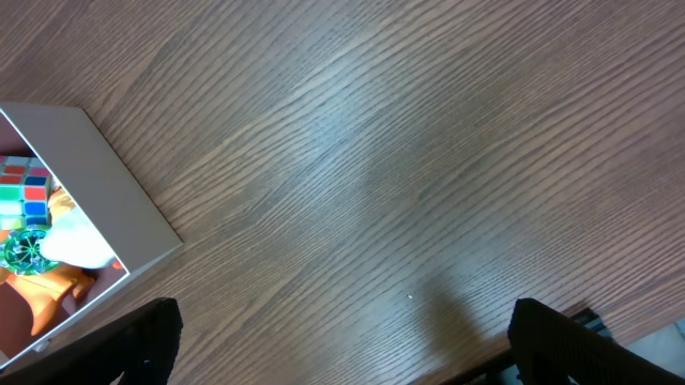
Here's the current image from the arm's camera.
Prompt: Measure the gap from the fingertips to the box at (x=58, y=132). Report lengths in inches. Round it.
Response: 15 inches

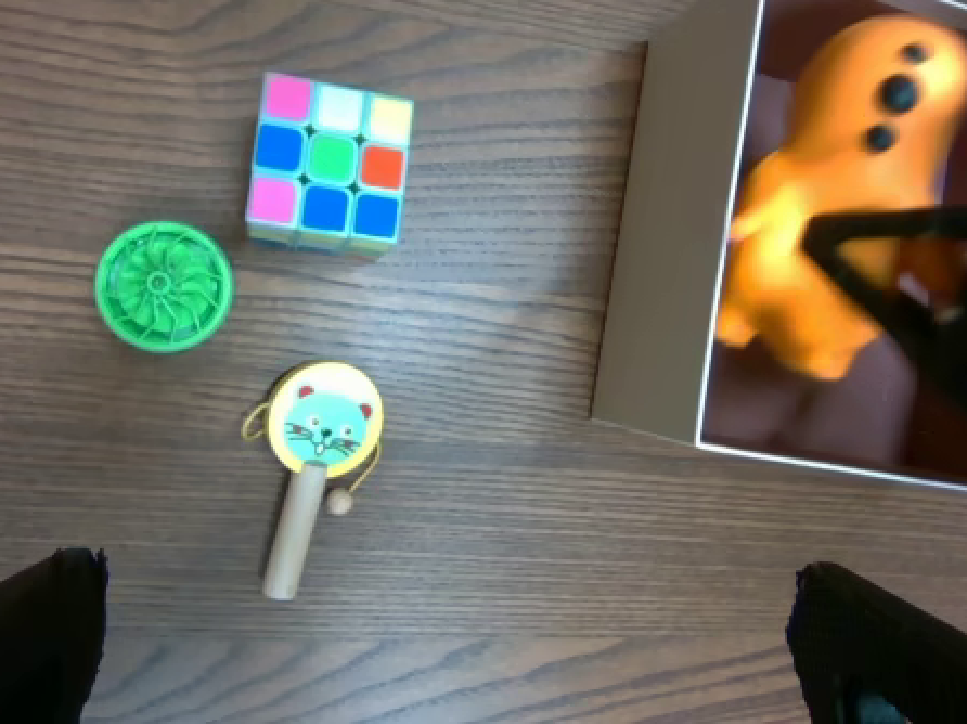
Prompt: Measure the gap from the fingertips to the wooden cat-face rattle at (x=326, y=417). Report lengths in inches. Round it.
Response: 8 inches

